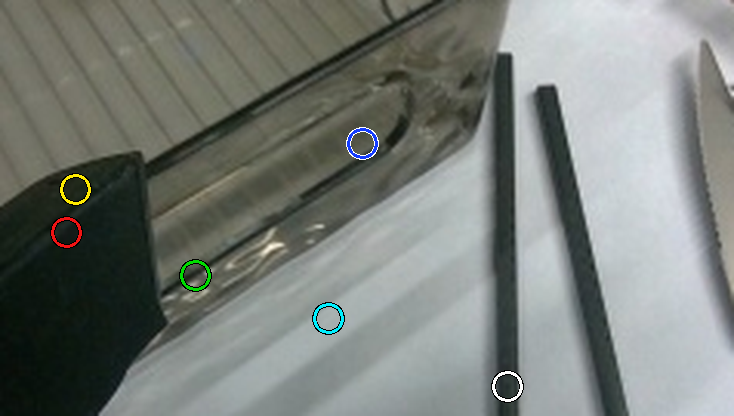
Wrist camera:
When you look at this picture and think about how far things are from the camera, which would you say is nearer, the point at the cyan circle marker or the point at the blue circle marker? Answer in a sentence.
That would be the point at the blue circle marker.
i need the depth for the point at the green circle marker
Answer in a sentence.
Its depth is about 6.3 inches.
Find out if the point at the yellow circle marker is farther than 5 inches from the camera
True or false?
False.
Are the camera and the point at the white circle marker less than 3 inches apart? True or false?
False.
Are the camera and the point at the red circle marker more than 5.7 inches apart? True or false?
False.
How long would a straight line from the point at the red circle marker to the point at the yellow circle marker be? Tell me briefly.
0.3 inches or so.
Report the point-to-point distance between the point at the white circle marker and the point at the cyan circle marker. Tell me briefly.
Roughly 2.0 inches in a straight line.
